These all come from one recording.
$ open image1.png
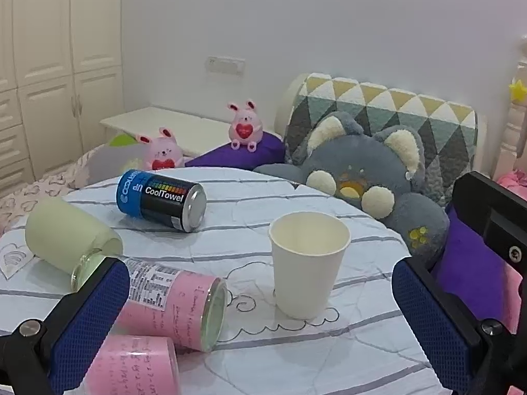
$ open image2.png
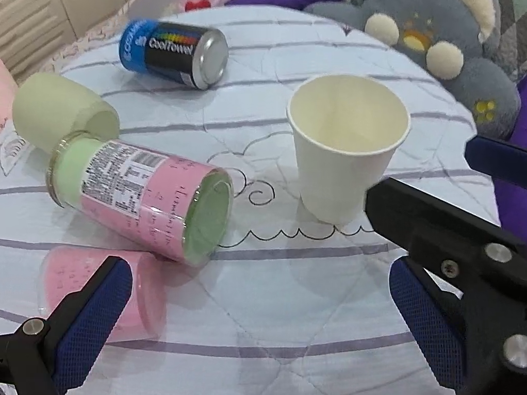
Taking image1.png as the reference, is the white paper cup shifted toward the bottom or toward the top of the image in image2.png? toward the top
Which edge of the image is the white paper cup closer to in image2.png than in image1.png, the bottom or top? top
